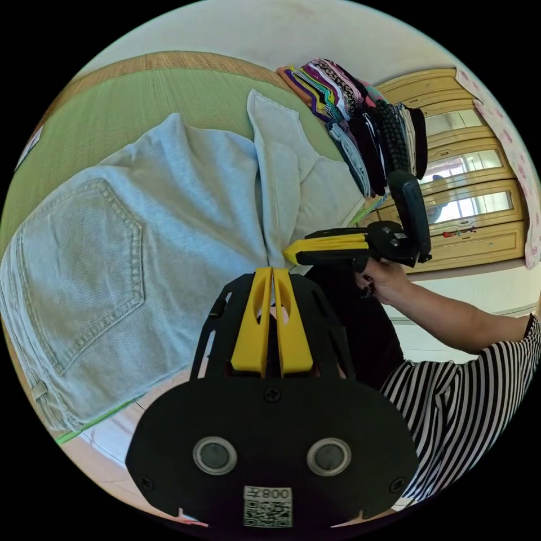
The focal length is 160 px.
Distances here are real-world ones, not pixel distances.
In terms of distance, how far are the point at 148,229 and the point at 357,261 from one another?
241mm

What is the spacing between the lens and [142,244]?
14.0 cm

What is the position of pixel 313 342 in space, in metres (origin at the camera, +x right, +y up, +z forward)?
(0.018, -0.032, 0.070)

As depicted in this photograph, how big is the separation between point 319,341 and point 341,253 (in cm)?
12.0

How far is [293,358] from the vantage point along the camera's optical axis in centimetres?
6.5

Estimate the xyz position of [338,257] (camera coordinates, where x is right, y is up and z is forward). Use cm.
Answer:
(7.1, 2.0, 16.6)

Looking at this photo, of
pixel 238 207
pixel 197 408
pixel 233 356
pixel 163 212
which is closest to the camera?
pixel 197 408

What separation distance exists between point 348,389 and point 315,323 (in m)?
0.037

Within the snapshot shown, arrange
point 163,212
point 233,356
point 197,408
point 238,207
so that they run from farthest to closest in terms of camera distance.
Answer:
point 238,207 → point 163,212 → point 233,356 → point 197,408

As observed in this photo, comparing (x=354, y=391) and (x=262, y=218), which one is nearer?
(x=354, y=391)

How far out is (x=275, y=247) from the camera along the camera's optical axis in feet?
0.770

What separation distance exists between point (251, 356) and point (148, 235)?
0.175 m

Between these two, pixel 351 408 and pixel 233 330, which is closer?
pixel 351 408

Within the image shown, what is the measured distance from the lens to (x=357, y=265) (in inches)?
6.65

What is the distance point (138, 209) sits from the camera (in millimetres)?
134

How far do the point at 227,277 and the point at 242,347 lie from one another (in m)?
0.146

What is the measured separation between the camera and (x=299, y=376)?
60 mm

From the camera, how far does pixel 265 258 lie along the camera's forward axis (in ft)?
0.756

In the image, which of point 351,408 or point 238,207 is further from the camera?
point 238,207

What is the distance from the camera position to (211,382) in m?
0.049

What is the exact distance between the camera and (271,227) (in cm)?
23.6

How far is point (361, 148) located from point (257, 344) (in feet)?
2.695

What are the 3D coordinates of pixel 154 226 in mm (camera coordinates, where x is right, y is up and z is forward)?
(-138, 56, 148)
